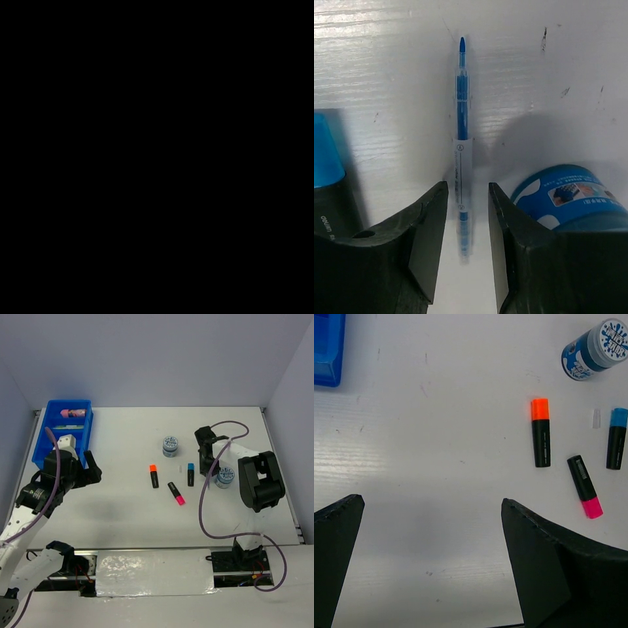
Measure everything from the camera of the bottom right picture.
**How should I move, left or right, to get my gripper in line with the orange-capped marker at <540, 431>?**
right

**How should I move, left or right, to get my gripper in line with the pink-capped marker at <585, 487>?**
right

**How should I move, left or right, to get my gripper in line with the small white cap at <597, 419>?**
right

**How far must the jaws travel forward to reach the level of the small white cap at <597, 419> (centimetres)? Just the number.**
27

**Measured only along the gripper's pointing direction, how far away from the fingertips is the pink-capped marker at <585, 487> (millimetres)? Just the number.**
162

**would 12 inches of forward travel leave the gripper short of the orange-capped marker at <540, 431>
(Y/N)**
N

